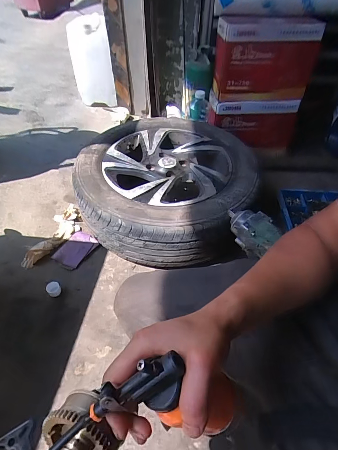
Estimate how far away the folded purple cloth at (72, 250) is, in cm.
91.7
